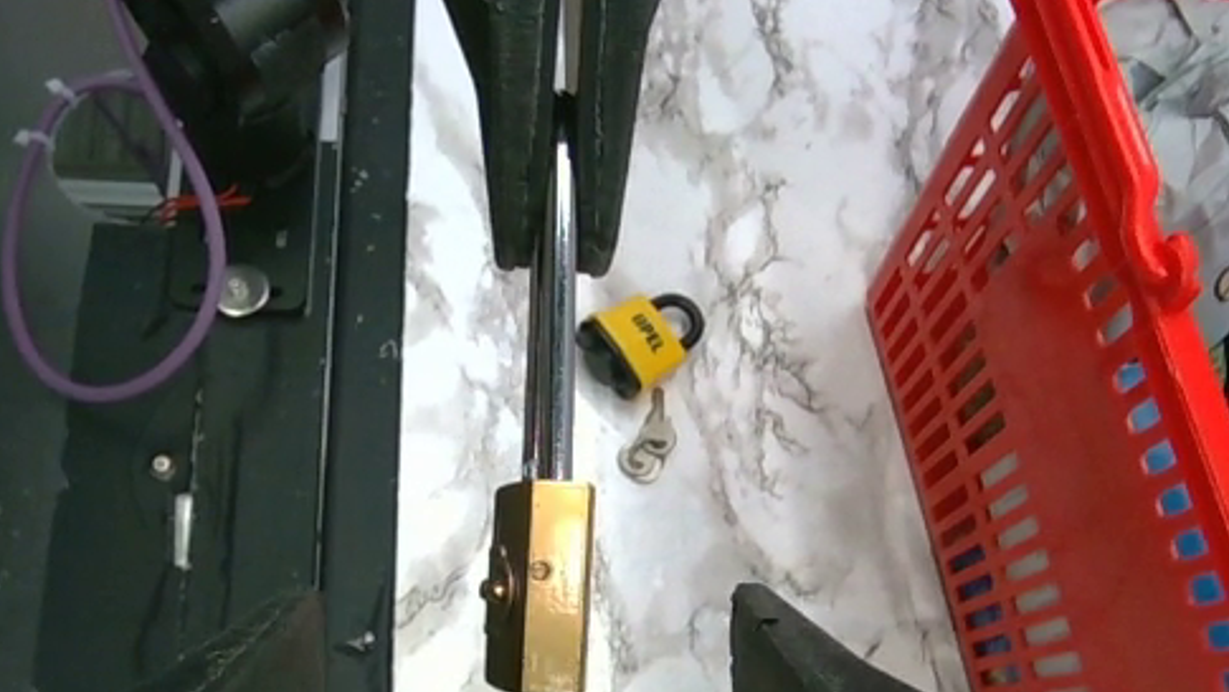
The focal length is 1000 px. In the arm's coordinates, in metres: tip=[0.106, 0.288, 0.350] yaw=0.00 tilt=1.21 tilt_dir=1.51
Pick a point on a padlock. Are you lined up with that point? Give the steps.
Padlock: at (629, 343)
Going straight down, the gripper lands at: (526, 605)
Gap right in the picture ≈ 0.089 m
Gap up in the picture ≈ 0.201 m
Picture right, in the arm's axes = (cos(yaw), sin(yaw)) = (cos(0.00), sin(0.00)) = (1.000, 0.000)
Picture up, in the arm's axes = (-sin(yaw), cos(yaw)) = (0.000, 1.000)
Move = gap right × picture right + gap up × picture up = 0.089 × (1.000, 0.000) + 0.201 × (0.000, 1.000) = (0.089, 0.201) m
New position = tip + move = (0.106, 0.288) + (0.089, 0.201) = (0.195, 0.489) m
Distance to move = √(0.089² + 0.201²) = 0.220 m
Lined up (within 0.02 m)? 0.220 ≥ 0.02, so no
